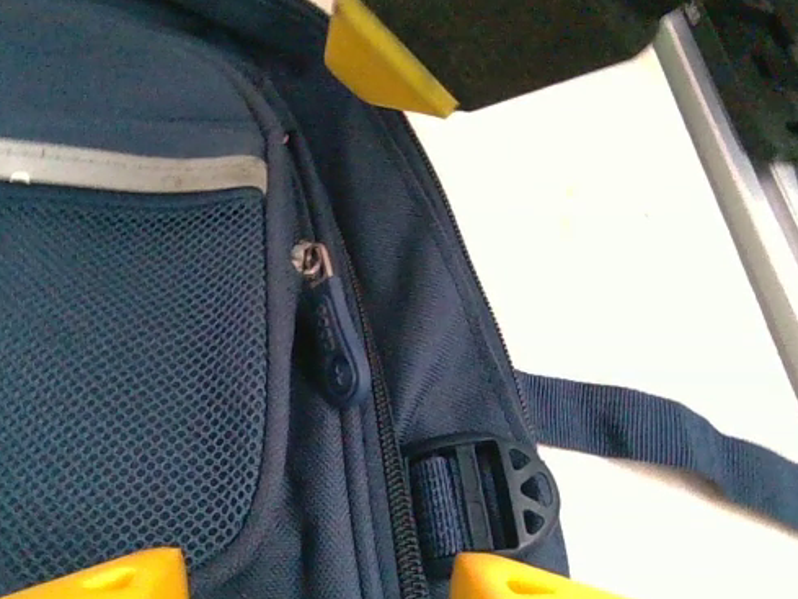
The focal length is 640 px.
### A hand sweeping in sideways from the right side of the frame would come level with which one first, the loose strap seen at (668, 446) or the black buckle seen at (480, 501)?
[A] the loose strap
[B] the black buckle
A

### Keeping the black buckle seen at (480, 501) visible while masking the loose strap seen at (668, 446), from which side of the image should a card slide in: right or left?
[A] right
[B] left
A

